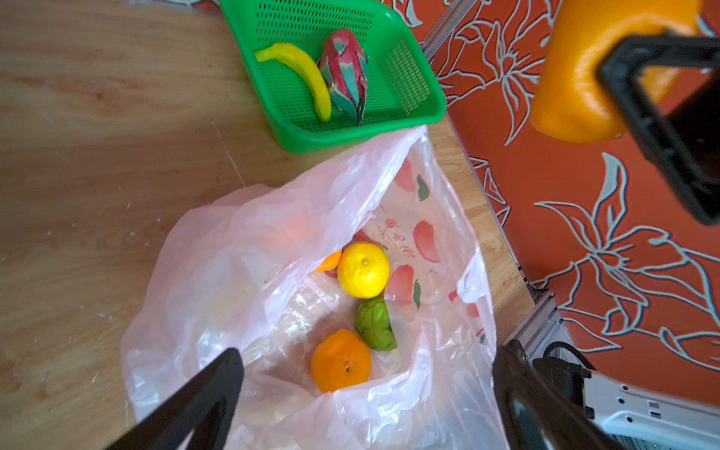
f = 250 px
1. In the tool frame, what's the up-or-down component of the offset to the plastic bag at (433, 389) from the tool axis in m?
0.18m down
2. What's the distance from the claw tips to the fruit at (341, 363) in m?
0.24m
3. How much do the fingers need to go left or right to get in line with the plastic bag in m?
0.07m to the right
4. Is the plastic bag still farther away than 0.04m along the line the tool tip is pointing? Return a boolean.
True
